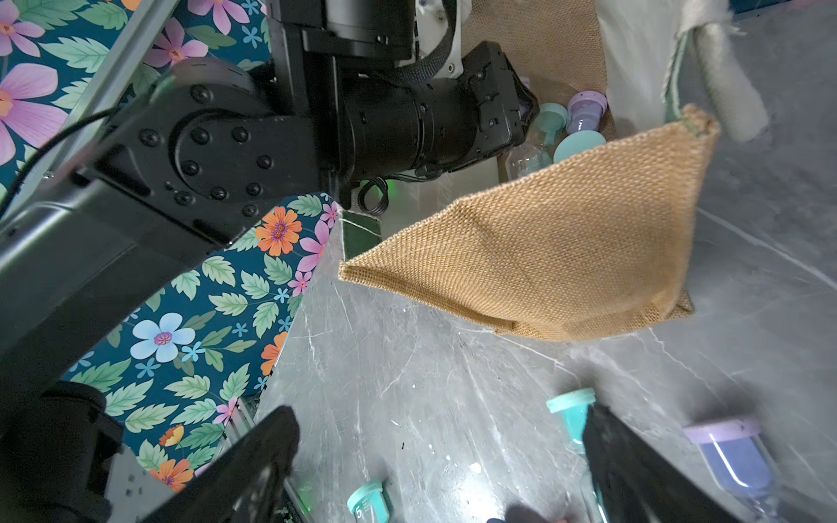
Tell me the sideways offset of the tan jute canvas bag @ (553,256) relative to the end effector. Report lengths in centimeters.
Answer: 7.2 cm right.
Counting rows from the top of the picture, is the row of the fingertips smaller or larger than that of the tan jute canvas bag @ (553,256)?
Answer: Larger.
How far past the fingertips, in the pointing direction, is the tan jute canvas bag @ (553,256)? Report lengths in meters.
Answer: 0.094 m.
